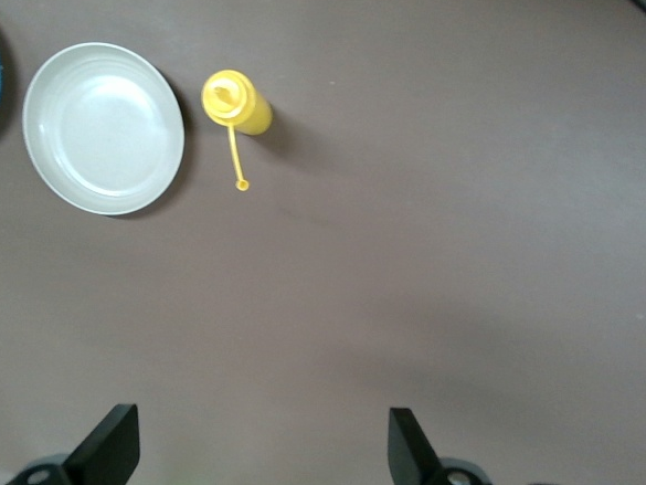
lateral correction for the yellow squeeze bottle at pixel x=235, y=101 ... left
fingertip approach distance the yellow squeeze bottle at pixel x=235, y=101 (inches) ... 9.0
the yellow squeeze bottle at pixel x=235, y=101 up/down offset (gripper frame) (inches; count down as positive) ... -6.8
